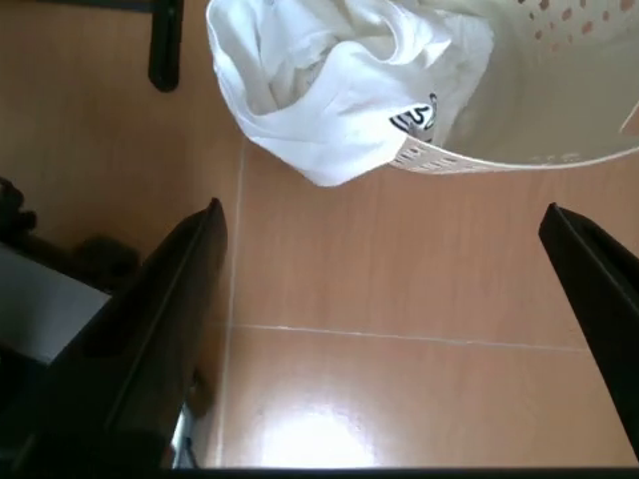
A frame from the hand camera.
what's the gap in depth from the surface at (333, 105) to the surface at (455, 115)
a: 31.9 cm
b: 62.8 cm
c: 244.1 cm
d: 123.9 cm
a
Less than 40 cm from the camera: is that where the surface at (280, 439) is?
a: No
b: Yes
a
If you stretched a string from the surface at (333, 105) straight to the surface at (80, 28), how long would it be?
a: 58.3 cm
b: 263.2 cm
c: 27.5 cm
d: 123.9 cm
a
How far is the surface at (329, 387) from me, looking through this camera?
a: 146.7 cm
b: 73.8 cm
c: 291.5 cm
b
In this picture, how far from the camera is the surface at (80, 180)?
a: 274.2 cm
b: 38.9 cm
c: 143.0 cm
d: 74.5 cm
d
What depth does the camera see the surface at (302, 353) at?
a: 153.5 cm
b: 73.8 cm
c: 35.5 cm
b
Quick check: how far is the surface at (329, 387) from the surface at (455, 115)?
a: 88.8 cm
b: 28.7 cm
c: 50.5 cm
c
